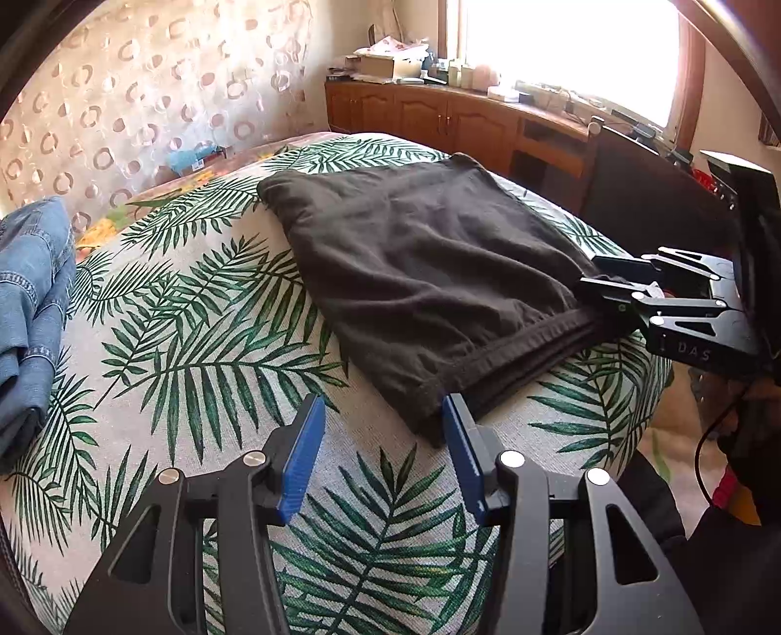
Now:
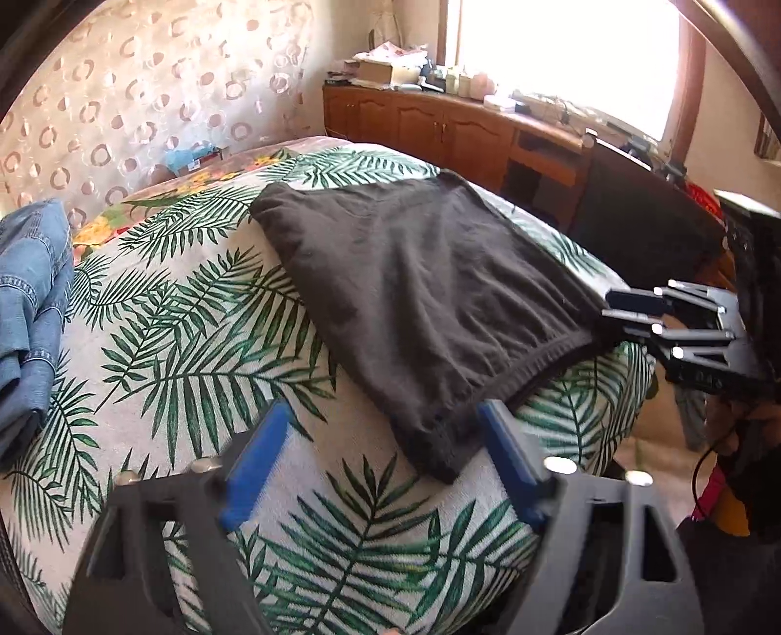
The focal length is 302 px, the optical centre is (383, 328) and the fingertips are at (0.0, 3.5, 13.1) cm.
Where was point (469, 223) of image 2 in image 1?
[481, 203]
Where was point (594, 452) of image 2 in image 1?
[622, 438]
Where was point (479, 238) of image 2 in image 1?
[492, 217]
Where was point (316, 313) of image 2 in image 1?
[324, 296]
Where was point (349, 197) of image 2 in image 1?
[358, 176]
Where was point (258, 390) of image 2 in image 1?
[264, 379]
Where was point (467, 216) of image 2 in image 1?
[479, 197]
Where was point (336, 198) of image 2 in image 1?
[345, 178]
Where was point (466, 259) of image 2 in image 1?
[478, 237]
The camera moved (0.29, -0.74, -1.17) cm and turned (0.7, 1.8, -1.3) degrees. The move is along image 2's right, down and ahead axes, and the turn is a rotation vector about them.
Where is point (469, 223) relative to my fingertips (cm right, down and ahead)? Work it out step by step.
Match in image 1: (481, 203)
Lens distortion: too large to triangulate
Depth ≈ 24.7 cm
Right of the camera ≈ 7.6 cm
Down from the camera ≈ -9.3 cm
Offset = (right, down, depth) - fingertips = (7.6, -9.3, 24.7) - (0.0, 3.5, 13.1) = (7.6, -12.8, 11.6) cm
Is that point where the fingertips would close? no
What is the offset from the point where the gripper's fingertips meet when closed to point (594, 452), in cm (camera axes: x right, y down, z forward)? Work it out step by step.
Match in image 1: (622, 438)
Lens distortion: too large to triangulate
Depth ≈ 12.8 cm
Right of the camera ≈ 11.9 cm
Down from the camera ≈ 6.9 cm
Offset = (right, down, depth) - fingertips = (11.9, 6.9, 12.8) - (0.0, 3.5, 13.1) = (11.9, 3.4, -0.3) cm
Is that point where the fingertips would close? no
